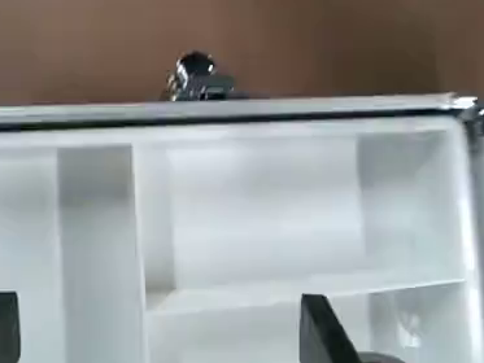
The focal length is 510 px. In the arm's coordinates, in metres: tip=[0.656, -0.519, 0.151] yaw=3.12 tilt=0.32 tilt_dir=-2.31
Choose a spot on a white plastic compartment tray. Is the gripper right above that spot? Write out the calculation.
White plastic compartment tray: at (158, 249)
Spot straight below the gripper: (138, 267)
Offset right in the picture ≈ 0.010 m
Offset up in the picture ≈ 0.007 m
Picture right, in the arm's axes = (cos(yaw), sin(yaw)) = (cos(3.12), sin(3.12)) = (-1.000, 0.022)
Picture up, in the arm's axes = (-sin(yaw), cos(yaw)) = (-0.022, -1.000)
Move = offset right × picture right + offset up × picture up = 0.010 × (-1.000, 0.022) + 0.007 × (-0.022, -1.000) = (-0.010, -0.007) m
New position = tip + move = (0.656, -0.519) + (-0.010, -0.007) = (0.646, -0.526) m
Length of the move = √((-0.010)² + (-0.007)²) = 0.012 m
Lined up (within 0.02 m)? 0.012 < 0.02, so yes
